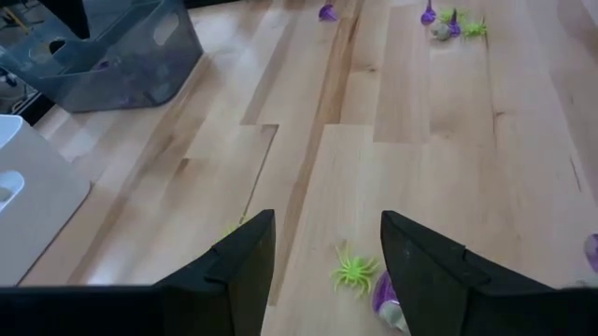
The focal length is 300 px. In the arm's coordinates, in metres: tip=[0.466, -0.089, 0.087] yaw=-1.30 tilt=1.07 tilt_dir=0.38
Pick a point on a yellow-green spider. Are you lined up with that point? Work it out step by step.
Yellow-green spider: at (355, 272)
Spot straight below the gripper: (350, 300)
Offset right in the image ~ 0.004 m
Offset up in the image ~ 0.015 m
Image right, in the arm's axes = (cos(yaw), sin(yaw)) = (cos(-1.30), sin(-1.30)) = (0.267, -0.964)
Image up, in the arm's axes = (-sin(yaw), cos(yaw)) = (0.964, 0.267)
Move = offset right * image right + offset up * image up = 0.004 * (0.267, -0.964) + 0.015 * (0.964, 0.267) = (0.016, 0.000) m
Target = tip + move = (0.466, -0.089) + (0.016, 0.000) = (0.482, -0.089) m
Distance to move = sqrt(0.016**2 + 0.000**2) = 0.016 m
Lined up (within 0.02 m)? 0.016 < 0.02, so yes
